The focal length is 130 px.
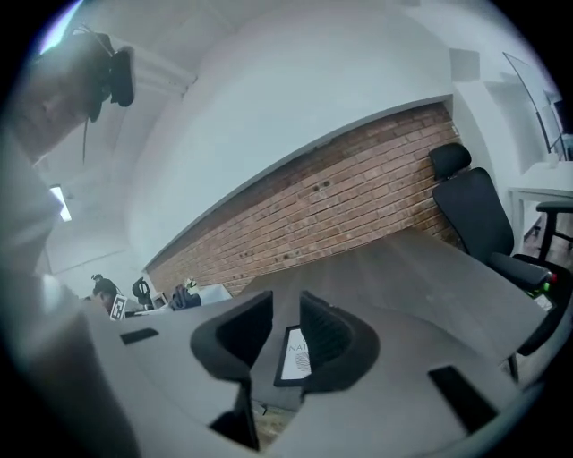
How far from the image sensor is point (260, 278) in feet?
3.332

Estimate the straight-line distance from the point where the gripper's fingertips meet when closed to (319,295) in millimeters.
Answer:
510

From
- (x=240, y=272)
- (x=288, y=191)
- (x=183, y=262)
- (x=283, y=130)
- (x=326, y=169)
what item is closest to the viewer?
(x=283, y=130)

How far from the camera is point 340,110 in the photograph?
1.797 feet

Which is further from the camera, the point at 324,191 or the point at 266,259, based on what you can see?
the point at 266,259

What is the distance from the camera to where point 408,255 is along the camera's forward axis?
454mm

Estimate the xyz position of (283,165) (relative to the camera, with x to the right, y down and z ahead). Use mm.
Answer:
(-12, -399, 846)

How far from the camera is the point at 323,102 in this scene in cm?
56.3

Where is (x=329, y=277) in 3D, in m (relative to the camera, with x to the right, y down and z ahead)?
(0.217, 0.260, 0.626)

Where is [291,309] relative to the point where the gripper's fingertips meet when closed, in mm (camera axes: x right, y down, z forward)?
(33, 301, 404)

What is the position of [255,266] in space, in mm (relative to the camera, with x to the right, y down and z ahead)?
(-249, 344, 1098)

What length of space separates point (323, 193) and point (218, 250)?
108.0cm

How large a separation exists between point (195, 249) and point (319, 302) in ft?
5.474

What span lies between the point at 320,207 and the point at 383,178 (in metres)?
0.425

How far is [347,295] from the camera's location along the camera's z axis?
448mm

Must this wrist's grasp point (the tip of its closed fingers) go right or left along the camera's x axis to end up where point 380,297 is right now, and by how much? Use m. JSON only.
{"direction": "right", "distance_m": 0.319}

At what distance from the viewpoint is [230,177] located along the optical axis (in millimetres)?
848

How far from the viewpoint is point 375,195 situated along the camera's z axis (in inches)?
27.57

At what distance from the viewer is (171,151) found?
103.3 cm

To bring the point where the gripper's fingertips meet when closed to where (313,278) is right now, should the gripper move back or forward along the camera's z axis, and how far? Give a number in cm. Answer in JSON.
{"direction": "forward", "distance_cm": 58.0}

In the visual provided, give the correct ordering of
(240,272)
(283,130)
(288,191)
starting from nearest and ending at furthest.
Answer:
(283,130) < (288,191) < (240,272)

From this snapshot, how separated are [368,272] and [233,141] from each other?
1.075 metres

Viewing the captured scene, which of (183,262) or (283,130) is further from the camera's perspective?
(183,262)

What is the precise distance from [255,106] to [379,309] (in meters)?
1.171

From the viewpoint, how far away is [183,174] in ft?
3.329

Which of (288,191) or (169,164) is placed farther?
(169,164)

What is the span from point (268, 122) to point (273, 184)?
400 mm
